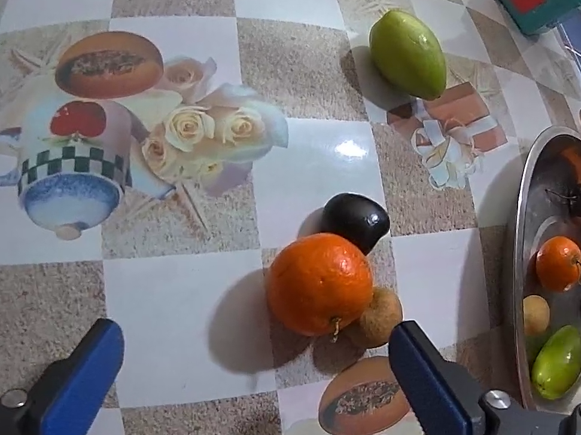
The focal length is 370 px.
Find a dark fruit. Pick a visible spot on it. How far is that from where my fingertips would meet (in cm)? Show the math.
Where the fingertips would meet: at (252, 315), depth ≈ 13.1 cm
Dark fruit: at (358, 221), depth ≈ 14.8 cm
Forward = object depth - fingertip depth = 14.8 - 13.1 = 1.7 cm
Right of the fingertips ≈ 4.4 cm
Down from the fingertips ≈ -3.4 cm
Total distance = √(forward² + right² + down²) = √(1.7² + 4.4² + (-3.4)²) = 5.8 cm
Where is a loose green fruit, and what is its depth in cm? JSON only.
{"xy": [409, 54], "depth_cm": 16.5}
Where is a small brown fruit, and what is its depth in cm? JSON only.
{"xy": [382, 316], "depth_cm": 13.9}
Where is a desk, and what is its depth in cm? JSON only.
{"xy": [188, 296], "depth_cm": 14.6}
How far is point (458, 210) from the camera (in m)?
0.188
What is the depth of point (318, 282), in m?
0.123
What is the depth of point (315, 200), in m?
0.168
